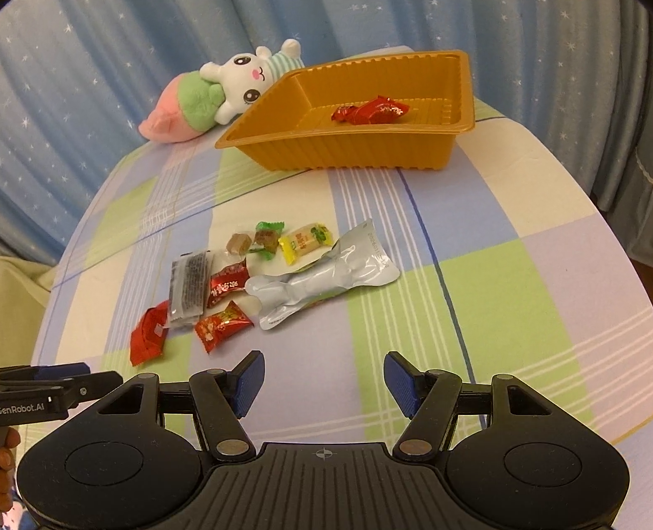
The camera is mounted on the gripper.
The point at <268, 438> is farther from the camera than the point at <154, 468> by 14.6 centimeters.
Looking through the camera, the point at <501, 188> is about 25.2 centimeters away.
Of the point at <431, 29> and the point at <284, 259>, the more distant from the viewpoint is the point at <431, 29>.
